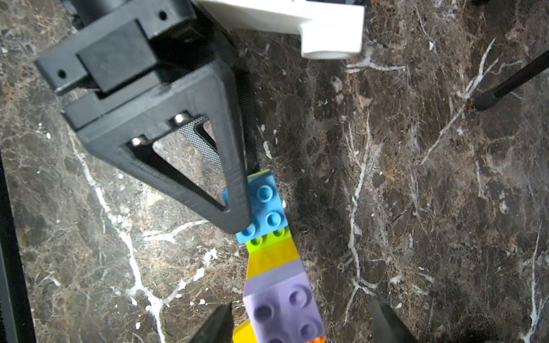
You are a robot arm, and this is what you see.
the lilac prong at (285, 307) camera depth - 11.9 centimetres
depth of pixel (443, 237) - 28.0 centimetres
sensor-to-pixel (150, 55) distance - 10.6 centimetres
